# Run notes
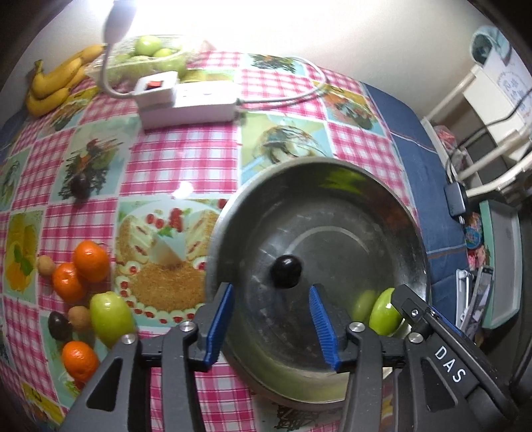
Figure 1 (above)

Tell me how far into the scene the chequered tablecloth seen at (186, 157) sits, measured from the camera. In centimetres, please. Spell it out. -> eighteen centimetres
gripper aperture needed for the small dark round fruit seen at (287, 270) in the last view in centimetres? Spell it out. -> three centimetres
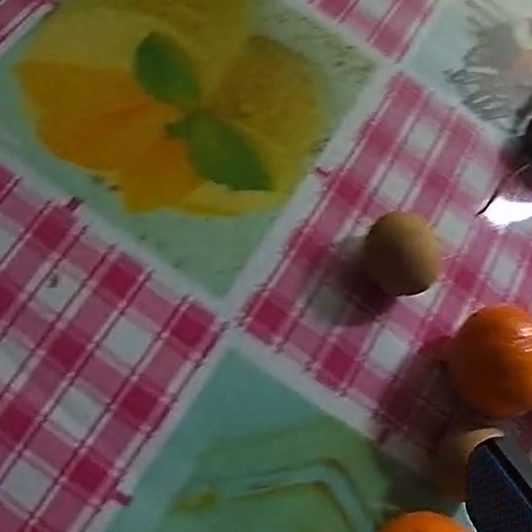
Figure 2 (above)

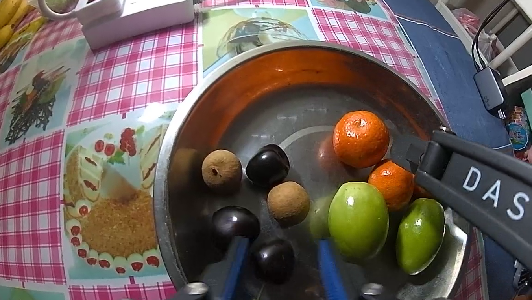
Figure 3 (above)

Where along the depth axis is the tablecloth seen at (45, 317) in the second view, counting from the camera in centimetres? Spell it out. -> seventeen centimetres
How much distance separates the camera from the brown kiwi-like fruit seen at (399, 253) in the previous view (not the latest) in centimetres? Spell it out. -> seventeen centimetres
